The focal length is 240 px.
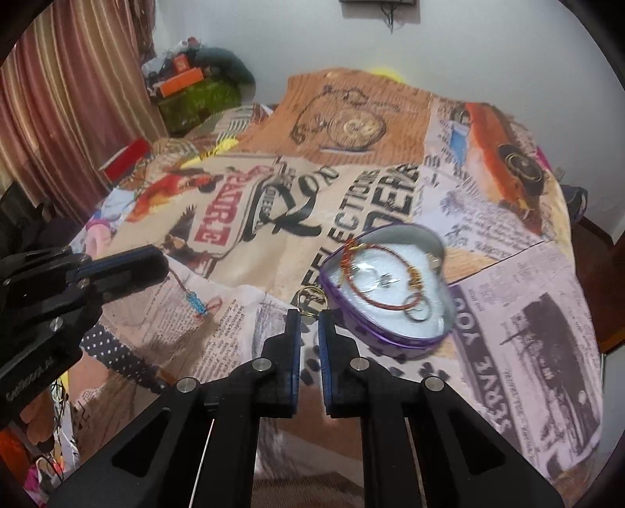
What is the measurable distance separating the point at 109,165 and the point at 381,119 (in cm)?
116.0

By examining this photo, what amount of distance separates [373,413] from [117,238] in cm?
36.6

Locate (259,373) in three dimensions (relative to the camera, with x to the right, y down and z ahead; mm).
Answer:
(-14, 37, 70)

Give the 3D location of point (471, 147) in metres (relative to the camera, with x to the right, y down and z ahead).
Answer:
(0.387, -0.257, 0.415)

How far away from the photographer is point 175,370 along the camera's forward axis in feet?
0.472

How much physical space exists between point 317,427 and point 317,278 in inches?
4.52

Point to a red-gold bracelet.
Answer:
[375,274]

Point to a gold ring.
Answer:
(311, 299)

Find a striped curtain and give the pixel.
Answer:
[59,98]

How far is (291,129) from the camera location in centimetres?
50.2

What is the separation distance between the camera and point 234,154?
0.470 meters

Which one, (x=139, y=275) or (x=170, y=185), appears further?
(x=170, y=185)

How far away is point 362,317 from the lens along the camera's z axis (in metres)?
0.144

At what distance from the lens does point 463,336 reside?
0.147 m

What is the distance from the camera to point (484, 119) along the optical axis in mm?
444

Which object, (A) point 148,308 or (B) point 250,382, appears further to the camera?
(A) point 148,308

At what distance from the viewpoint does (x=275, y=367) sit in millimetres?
74

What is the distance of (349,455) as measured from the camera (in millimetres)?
106

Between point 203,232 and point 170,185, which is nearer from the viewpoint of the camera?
point 203,232

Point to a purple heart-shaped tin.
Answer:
[391, 336]

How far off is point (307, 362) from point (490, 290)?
0.555 feet
